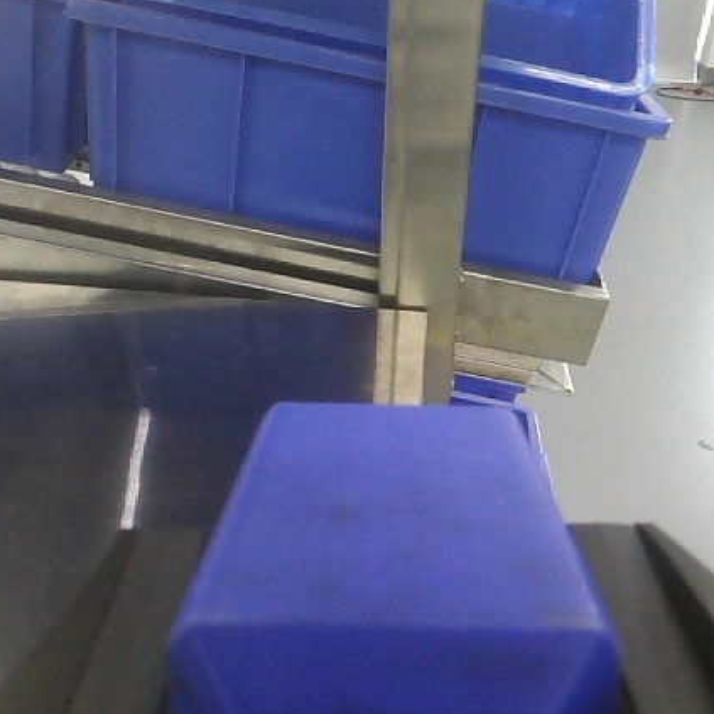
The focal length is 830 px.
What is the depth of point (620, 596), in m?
0.094
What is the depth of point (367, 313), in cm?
65.2
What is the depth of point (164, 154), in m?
0.690
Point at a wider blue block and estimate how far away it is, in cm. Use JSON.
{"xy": [392, 623], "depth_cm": 7.2}
